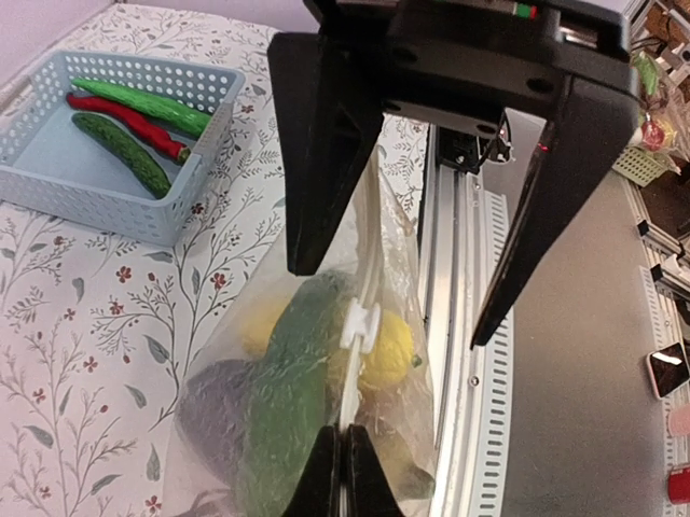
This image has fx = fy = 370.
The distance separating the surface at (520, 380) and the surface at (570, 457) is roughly 12 centimeters.
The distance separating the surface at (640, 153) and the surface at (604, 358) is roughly 52 centimeters.
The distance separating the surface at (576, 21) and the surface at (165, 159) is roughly 42 centimeters.
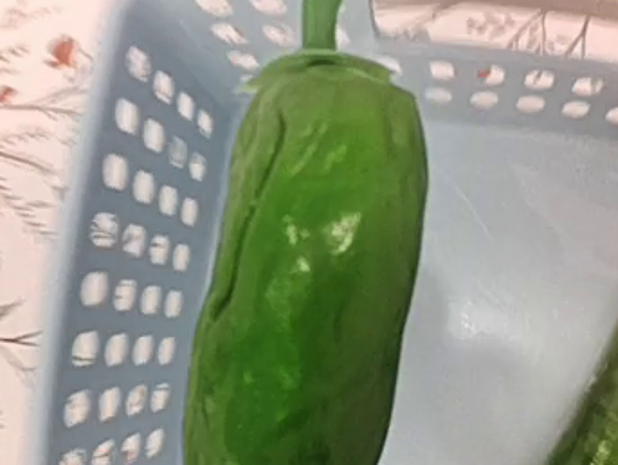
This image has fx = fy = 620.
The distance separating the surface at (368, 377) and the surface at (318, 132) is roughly 3 centimeters.
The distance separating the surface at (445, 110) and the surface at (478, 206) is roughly 3 centimeters.
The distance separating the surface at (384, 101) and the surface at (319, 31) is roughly 3 centimeters.
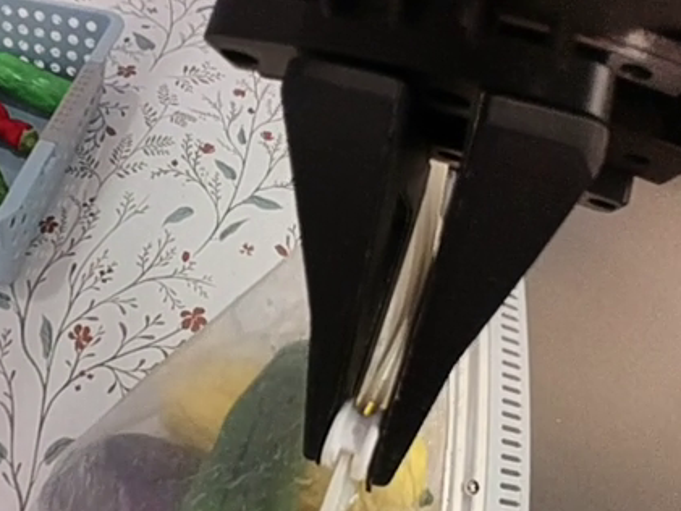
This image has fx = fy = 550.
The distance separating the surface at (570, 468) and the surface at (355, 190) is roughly 38 centimeters.
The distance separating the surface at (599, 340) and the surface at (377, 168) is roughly 46 centimeters.
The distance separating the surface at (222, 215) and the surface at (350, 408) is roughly 31 centimeters.
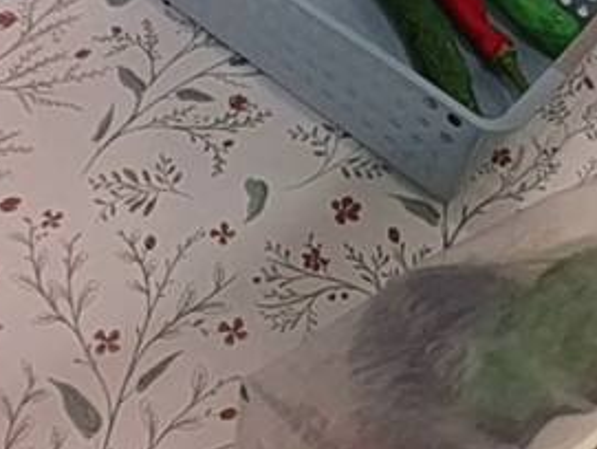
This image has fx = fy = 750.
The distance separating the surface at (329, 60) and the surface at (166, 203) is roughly 11 centimeters.
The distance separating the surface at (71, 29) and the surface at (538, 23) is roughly 31 centimeters.
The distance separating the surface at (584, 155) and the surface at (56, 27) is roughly 35 centimeters.
